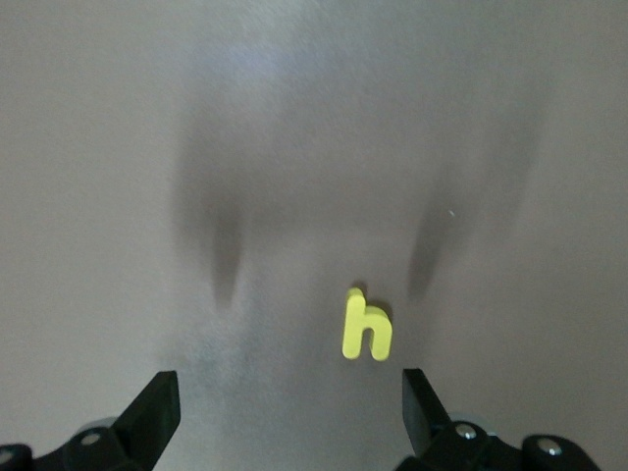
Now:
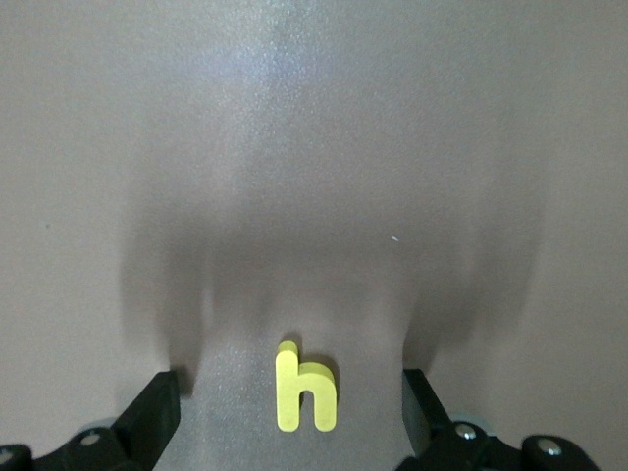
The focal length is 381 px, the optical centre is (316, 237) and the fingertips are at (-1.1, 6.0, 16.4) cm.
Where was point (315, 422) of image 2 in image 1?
[372, 353]
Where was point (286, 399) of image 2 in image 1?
[351, 333]
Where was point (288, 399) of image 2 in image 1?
[353, 333]
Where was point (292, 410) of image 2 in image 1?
[355, 342]
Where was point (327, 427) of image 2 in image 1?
[381, 357]
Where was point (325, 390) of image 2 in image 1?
[383, 328]
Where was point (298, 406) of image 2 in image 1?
[361, 339]
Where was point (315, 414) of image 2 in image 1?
[373, 347]
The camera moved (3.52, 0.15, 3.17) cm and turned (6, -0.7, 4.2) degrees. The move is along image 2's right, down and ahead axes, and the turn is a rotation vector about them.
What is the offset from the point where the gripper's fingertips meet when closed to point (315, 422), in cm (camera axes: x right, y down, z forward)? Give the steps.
Match in image 1: (372, 353)
Lens distortion: small
Without the rotation = (372, 353) rotated by (-6, 0.7, -4.2) degrees = (389, 394)
Shift in x = 389 - 315 = 74 px
Pixels from centre = 389 - 316 = 73 px
Depth = (focal length * move right - pixels from centre * move ahead) / shift = (381 * 3.52 - 73 * 3.17) / 74 = (1341.12 - 231.41) / 74 = 1109.71 / 74 = 15.0 cm
Right of the camera = (x - centre x) * depth / focal length = (315 - 316) * 15.0 / 381 = 0.0 cm
Down from the camera = (y - centre y) * depth / focal length = (422 - 237) * 15.0 / 381 = 7.3 cm
Offset = (right, down, depth) - fingertips = (0.0, 7.3, 15.0) - (-1.1, 6.0, 16.4) = (1.1, 1.3, -1.4) cm
Would closing now pinch that exact spot? maybe
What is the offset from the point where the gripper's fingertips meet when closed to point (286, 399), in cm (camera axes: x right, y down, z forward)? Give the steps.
Match in image 1: (351, 333)
Lens distortion: small
Without the rotation = (351, 333) rotated by (-6, 0.7, -4.2) degrees = (366, 374)
Shift in x = 366 - 286 = 80 px
Pixels from centre = 366 - 316 = 50 px
Depth = (focal length * move right - pixels from centre * move ahead) / shift = (381 * 3.52 - 50 * 3.17) / 80 = (1341.12 - 158.5) / 80 = 1182.62 / 80 = 14.8 cm
Right of the camera = (x - centre x) * depth / focal length = (286 - 316) * 14.8 / 381 = -1.2 cm
Down from the camera = (y - centre y) * depth / focal length = (399 - 237) * 14.8 / 381 = 6.3 cm
Offset = (right, down, depth) - fingertips = (-1.2, 6.3, 14.8) - (-1.1, 6.0, 16.4) = (-0.1, 0.3, -1.6) cm
Would closing now pinch that exact spot? yes
